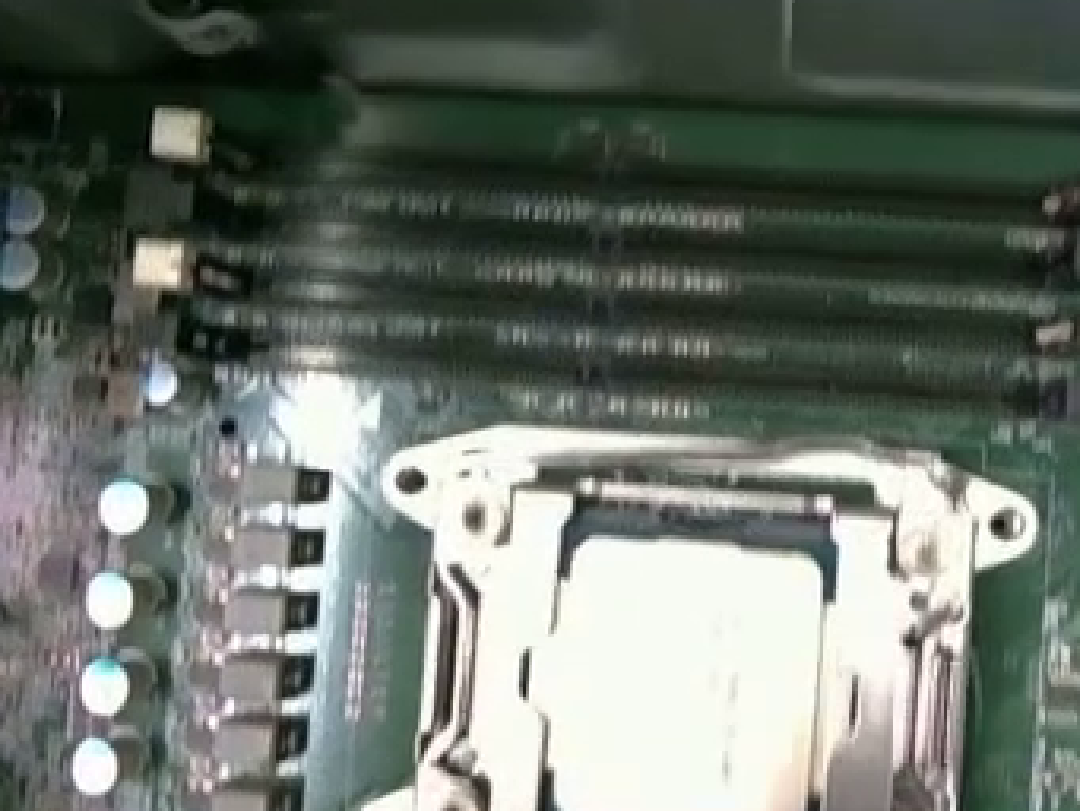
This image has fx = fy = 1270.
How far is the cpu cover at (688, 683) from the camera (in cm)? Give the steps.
Real span ≈ 8.2 cm
Edge pixels: (426, 667), (963, 700)
Span in pixels = √((963 − 426)² + (700 − 667)²) = 538 px
Depth = focal length × real span ÷ span in pixels = 1270 × 8.2 ÷ 538 = 19.4 cm
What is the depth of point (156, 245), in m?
0.187
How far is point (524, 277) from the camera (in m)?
0.202
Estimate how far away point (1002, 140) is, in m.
0.198
